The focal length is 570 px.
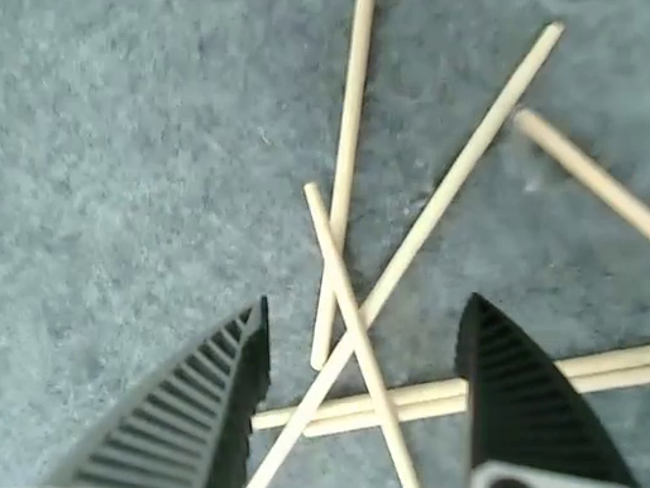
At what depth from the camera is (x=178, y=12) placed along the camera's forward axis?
188 millimetres

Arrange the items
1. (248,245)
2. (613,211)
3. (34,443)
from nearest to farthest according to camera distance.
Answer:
(613,211) < (248,245) < (34,443)

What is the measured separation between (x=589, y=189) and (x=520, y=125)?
29 millimetres

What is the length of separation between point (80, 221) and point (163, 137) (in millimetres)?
44

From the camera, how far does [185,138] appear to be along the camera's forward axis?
195 mm

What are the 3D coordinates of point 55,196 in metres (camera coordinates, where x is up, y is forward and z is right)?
(0.017, 0.204, -0.097)

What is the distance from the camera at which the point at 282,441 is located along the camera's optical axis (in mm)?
200

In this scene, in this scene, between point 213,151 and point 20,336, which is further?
point 20,336

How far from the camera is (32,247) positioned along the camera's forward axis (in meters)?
0.208

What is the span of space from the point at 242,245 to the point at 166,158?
0.040 meters

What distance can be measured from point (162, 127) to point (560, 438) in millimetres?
159

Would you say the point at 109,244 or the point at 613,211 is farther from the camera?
the point at 109,244

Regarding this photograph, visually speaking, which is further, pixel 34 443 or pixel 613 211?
pixel 34 443

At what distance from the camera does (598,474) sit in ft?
0.251

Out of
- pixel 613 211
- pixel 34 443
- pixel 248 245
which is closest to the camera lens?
pixel 613 211

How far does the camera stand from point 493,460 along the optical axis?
7.7cm

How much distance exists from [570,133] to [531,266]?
4.3 centimetres

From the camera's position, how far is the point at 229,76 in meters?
0.189

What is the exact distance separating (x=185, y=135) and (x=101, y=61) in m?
0.039

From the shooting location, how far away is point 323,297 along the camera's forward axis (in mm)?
192

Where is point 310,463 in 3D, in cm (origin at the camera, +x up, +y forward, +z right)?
(-7.8, 20.6, -0.5)

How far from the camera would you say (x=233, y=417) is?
96 millimetres

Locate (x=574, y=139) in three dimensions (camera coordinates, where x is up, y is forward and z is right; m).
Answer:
(0.032, 0.175, 0.076)
